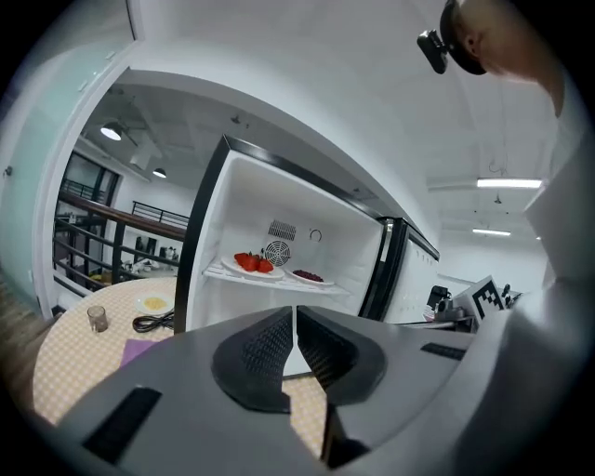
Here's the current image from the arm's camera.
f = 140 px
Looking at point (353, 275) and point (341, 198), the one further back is point (353, 275).
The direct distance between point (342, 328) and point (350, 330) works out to 0.5 centimetres.
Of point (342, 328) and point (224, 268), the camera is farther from point (224, 268).
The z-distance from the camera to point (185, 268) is 16.1 centimetres.
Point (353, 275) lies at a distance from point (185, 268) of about 36.8 centimetres.
